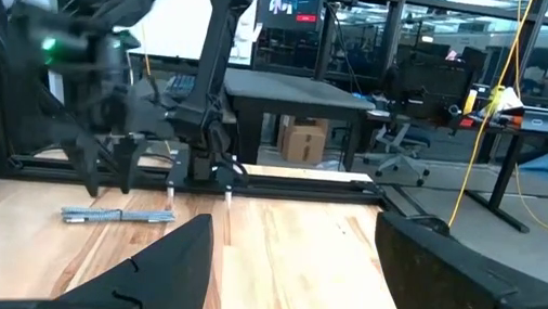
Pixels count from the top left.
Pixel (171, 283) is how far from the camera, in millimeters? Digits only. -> 68
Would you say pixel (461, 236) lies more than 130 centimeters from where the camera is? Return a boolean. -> True
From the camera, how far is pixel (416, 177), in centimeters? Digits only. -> 348.4
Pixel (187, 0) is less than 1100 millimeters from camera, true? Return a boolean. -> False
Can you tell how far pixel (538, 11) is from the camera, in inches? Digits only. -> 144.8
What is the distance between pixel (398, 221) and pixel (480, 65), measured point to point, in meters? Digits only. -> 2.606
